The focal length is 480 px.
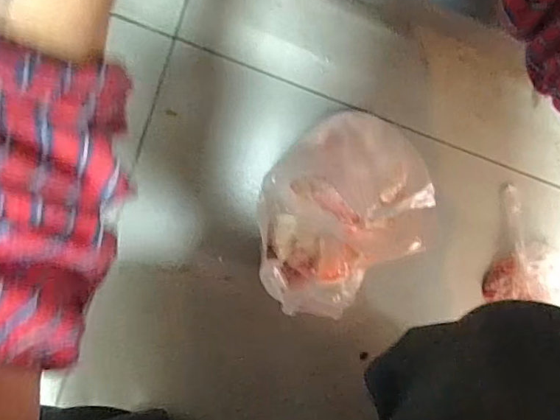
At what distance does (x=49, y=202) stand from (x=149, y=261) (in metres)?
0.405

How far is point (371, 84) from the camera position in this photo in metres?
0.568

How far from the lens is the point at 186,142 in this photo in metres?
0.578

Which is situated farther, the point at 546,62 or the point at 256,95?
the point at 256,95

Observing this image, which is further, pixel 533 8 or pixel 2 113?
pixel 533 8

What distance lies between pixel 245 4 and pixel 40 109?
41.3 cm

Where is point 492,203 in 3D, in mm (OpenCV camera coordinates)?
(269, -8, 581)

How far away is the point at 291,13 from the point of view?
558 millimetres

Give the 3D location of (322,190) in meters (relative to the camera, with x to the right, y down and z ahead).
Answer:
(0.045, -0.020, 0.502)

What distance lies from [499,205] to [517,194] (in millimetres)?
27

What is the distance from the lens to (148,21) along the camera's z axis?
55.0 cm

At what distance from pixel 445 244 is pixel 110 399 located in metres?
0.453

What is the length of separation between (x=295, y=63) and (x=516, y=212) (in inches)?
12.64

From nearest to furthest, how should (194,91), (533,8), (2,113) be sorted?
1. (2,113)
2. (533,8)
3. (194,91)

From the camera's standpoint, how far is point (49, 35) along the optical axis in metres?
0.207

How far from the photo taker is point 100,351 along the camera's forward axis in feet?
1.977

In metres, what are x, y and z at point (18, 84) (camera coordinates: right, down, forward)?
(-0.092, -0.045, 0.187)

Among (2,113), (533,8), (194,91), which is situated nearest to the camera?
(2,113)

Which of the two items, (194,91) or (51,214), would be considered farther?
(194,91)

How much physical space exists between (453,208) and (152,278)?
378mm

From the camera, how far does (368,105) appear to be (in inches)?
22.41

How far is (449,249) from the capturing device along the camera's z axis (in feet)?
1.945

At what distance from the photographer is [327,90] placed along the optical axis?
57.0cm
